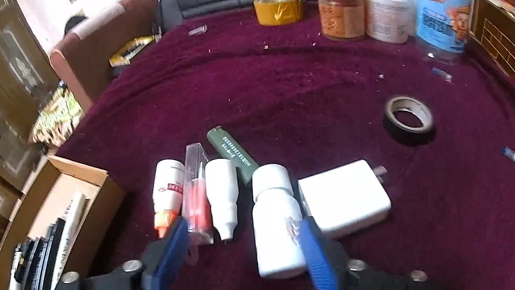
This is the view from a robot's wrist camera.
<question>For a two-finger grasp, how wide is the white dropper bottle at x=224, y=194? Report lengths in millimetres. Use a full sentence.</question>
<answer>The white dropper bottle at x=224, y=194 is approximately 23 millimetres in width.</answer>
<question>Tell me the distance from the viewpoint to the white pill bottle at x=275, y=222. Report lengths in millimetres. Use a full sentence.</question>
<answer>Looking through the camera, the white pill bottle at x=275, y=222 is about 140 millimetres away.</answer>
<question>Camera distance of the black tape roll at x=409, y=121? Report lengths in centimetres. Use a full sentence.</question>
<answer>The black tape roll at x=409, y=121 lies at roughly 19.3 centimetres from the camera.</answer>
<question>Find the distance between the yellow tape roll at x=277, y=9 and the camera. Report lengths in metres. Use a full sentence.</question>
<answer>Looking through the camera, the yellow tape roll at x=277, y=9 is about 0.390 metres away.</answer>
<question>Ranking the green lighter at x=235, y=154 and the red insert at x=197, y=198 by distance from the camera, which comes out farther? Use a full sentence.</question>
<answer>Of the pair the green lighter at x=235, y=154 and the red insert at x=197, y=198, the one farther out is the green lighter.</answer>
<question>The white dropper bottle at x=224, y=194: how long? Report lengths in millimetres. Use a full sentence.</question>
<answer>The object referred to as the white dropper bottle at x=224, y=194 is roughly 67 millimetres long.</answer>
